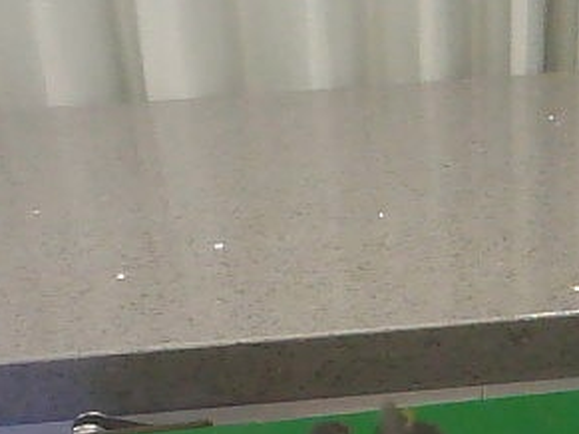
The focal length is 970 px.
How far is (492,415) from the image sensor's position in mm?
501

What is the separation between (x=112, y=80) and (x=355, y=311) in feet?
2.186

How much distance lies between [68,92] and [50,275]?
51.9 cm

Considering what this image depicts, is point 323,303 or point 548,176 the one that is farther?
point 548,176

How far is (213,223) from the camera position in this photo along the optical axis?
759 millimetres

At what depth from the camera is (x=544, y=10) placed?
113.6cm

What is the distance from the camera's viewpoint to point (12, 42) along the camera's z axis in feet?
3.772

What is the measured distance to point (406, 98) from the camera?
1.111 meters

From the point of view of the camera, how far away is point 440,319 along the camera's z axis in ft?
1.858

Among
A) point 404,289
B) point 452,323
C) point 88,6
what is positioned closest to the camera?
point 452,323

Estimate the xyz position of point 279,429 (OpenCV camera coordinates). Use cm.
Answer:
(-0.5, 11.2, 51.4)

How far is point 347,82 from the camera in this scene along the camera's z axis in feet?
3.840

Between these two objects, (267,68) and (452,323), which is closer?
(452,323)

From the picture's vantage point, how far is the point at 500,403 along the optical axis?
20.17 inches

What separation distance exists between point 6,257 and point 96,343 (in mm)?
180

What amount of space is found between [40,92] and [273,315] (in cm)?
66.9

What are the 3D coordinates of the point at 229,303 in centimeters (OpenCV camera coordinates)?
(-3.7, 5.5, 61.7)

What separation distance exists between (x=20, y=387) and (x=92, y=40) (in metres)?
0.651

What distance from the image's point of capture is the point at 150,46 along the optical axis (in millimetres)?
1155

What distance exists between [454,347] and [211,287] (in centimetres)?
17.0

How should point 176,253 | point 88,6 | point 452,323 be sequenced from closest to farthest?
point 452,323
point 176,253
point 88,6

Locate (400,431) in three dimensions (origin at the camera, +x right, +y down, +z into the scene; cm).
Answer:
(1.3, 2.5, 11.2)

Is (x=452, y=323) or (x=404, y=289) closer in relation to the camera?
(x=452, y=323)
